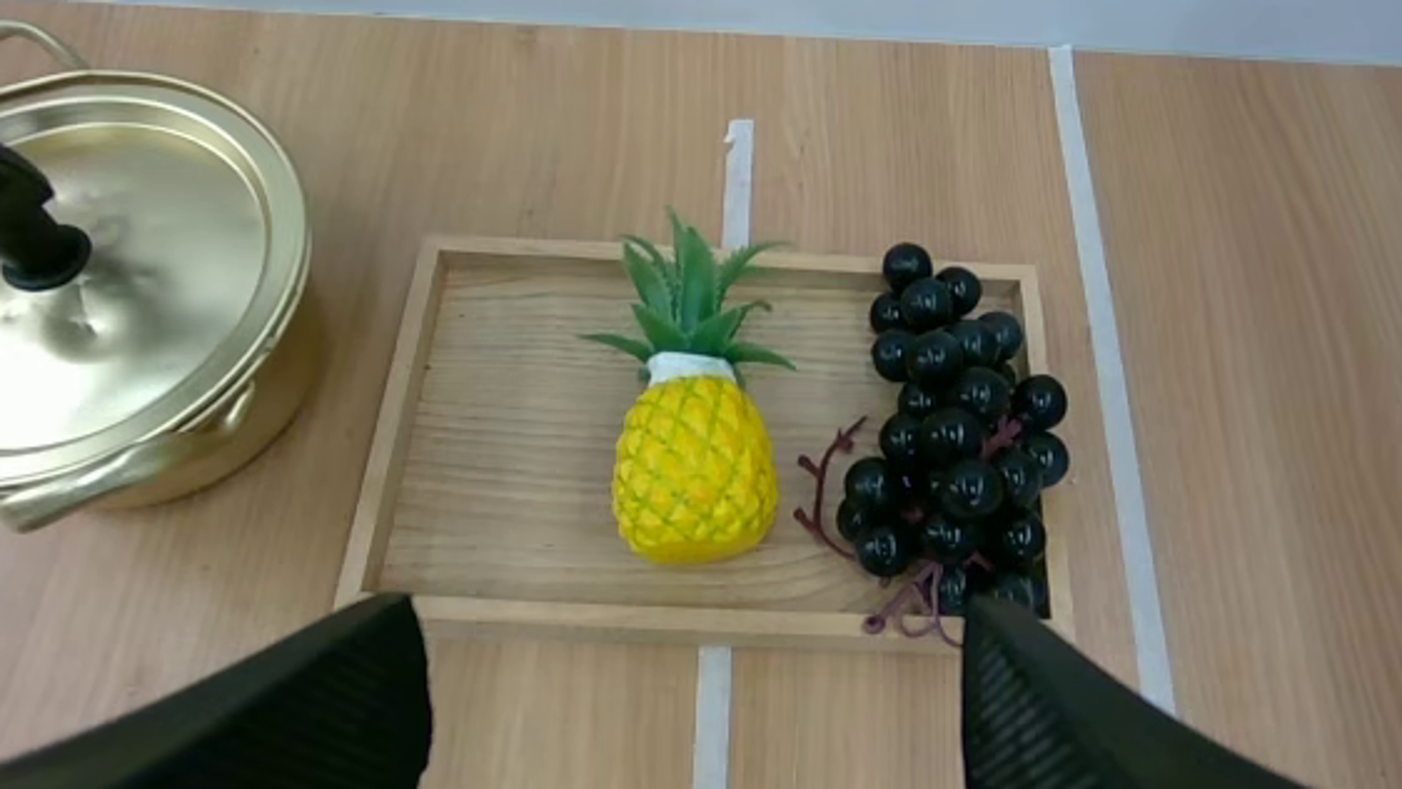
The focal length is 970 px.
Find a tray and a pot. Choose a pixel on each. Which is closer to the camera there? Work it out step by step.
Tray: at (485, 490), depth ≈ 37.3 cm
Pot: at (123, 278), depth ≈ 32.9 cm
Compare the depths: 32.9 < 37.3
Answer: pot
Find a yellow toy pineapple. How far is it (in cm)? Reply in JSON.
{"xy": [689, 465], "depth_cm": 32.0}
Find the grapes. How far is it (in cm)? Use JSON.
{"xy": [959, 428], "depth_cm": 33.1}
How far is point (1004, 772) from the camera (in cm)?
9.8
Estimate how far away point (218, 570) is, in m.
0.362
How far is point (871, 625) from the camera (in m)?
0.345
